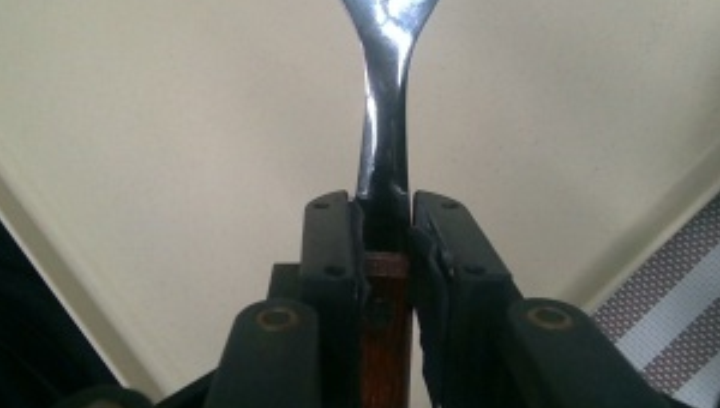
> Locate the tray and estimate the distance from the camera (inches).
(104, 109), 9.2 inches
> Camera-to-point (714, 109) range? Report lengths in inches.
7.0
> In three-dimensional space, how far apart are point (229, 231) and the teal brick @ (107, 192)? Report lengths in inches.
No teal brick in this image.
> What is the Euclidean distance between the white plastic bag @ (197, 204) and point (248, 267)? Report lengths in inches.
Not in frame.
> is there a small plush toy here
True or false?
False.
